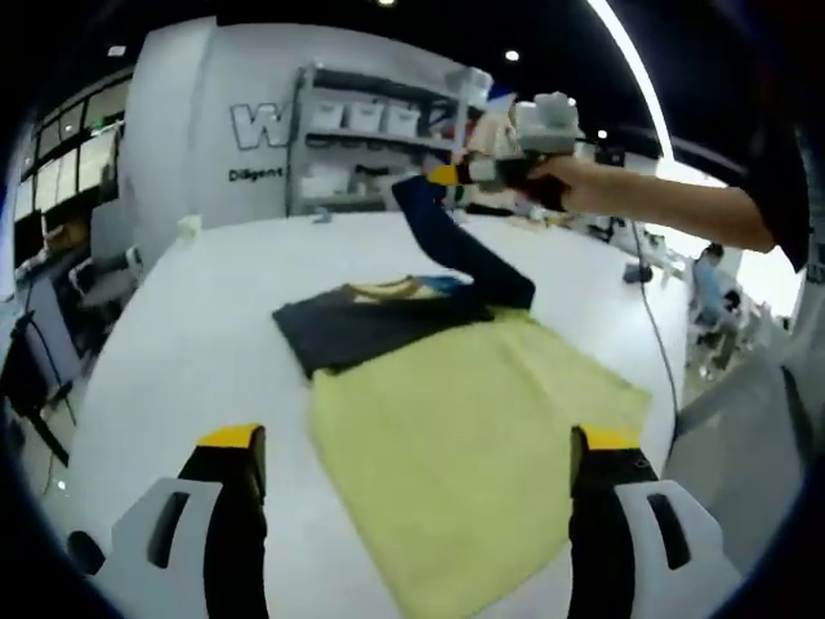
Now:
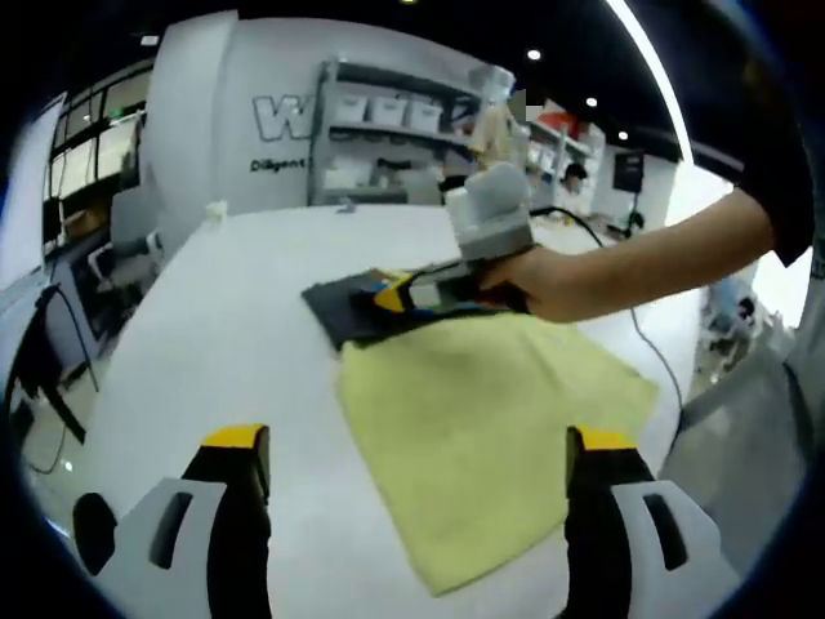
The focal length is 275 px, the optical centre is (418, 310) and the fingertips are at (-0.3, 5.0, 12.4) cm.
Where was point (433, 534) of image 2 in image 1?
[417, 574]
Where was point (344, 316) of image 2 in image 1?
[316, 339]
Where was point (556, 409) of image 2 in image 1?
[544, 428]
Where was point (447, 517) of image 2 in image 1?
[432, 556]
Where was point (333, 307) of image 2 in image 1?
[303, 329]
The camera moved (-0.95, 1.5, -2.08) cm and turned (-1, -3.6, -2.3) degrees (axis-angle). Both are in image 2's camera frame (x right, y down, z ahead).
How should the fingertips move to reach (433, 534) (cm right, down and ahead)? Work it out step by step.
Match in image 1: (417, 574)
Lens distortion: too large to triangulate
Depth by eye ≈ 13.5 cm
Right of the camera ≈ 0.9 cm
Down from the camera ≈ 14.7 cm
From the fingertips = (right, down, depth) − fingertips = (0.9, 14.7, 13.5) − (-0.3, 5.0, 12.4) = (1.2, 9.7, 1.1) cm
Between the fingers? no
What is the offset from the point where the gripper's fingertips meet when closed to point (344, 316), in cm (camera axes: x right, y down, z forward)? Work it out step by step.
Match in image 1: (316, 339)
Lens distortion: small
With the camera's turn undone = (316, 339) rotated by (1, 3.6, 2.3) degrees = (334, 330)
Parallax in y = 330 − 316 = 14 px
Pixels from centre = 330 − 310 = 20 px
Depth = (focal length × move down − pixels from centre × move ahead) ÷ parallax = (275 × 1.5 − 20 × (-2.08)) ÷ 14 = (412.5 − (-41.6)) ÷ 14 = 454.1 ÷ 14 = 32.4 cm
Right of the camera ≈ -8.9 cm
Down from the camera ≈ 0.8 cm
From the fingertips = (right, down, depth) − fingertips = (-8.9, 0.8, 32.4) − (-0.3, 5.0, 12.4) = (-8.6, -4.2, 20.0) cm
Between the fingers? no
